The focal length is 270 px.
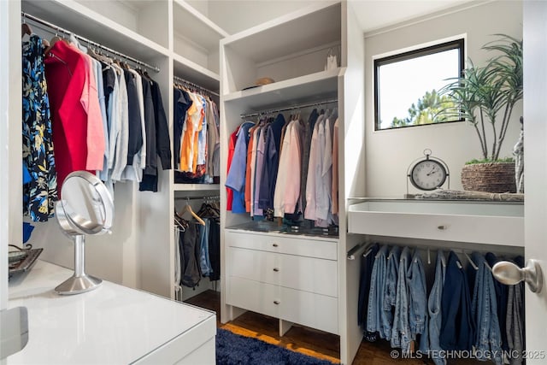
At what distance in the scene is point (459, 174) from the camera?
1937mm

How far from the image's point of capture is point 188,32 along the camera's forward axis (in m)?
2.48

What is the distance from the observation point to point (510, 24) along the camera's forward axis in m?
1.79

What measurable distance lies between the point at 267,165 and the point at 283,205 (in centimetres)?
35

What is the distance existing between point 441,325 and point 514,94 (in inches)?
58.6

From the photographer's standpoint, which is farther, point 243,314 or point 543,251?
point 243,314

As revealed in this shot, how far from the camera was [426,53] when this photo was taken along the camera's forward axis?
2.13 metres

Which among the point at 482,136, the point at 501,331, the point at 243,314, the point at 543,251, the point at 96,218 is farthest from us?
the point at 243,314

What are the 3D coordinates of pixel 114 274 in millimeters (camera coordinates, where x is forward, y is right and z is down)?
(2041, -1215, 704)

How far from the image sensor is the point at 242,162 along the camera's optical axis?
2.14 m

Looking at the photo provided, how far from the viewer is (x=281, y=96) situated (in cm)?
212

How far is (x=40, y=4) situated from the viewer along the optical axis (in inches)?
57.6

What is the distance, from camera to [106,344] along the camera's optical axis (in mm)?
631

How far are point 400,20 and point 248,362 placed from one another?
8.83 ft

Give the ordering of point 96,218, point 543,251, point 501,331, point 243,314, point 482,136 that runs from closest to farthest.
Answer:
point 543,251
point 96,218
point 501,331
point 482,136
point 243,314

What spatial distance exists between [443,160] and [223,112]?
68.7 inches

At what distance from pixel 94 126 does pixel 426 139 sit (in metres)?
2.24

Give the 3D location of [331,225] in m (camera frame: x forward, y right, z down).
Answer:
(1.92, 0.41, 0.31)

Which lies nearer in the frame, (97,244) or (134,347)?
(134,347)

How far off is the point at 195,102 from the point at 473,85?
76.8 inches

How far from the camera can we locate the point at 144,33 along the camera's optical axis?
2.16 meters

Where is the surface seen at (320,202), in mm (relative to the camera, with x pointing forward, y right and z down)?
(1818, 316, 134)

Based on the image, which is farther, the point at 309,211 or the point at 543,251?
the point at 309,211
